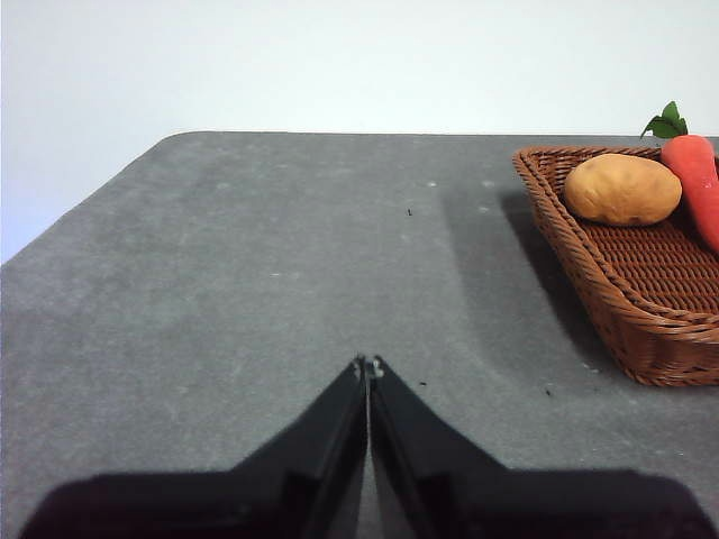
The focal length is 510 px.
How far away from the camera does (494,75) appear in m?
0.692

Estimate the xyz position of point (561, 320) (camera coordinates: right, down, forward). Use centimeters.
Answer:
(13.3, 3.5, 35.4)

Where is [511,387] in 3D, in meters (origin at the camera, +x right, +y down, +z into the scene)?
(0.084, 0.069, 0.299)

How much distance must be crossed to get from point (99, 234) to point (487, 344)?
34.7 cm

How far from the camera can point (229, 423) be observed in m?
0.273

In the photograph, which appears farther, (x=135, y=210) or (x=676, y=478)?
(x=135, y=210)

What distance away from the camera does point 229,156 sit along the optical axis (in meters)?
0.646

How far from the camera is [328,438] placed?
0.289 ft

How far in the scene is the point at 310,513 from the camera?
2.67 inches

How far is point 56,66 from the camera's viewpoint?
68.9 cm

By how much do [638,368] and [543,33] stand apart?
20.72 inches

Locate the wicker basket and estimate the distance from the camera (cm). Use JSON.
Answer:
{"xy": [629, 309], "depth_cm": 26.3}

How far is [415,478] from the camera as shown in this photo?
7.5cm

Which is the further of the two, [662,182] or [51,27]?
[51,27]

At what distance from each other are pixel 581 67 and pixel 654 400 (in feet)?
1.775

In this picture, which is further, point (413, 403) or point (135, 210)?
point (135, 210)

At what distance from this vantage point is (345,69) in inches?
27.07

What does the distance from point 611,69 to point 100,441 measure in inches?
28.56
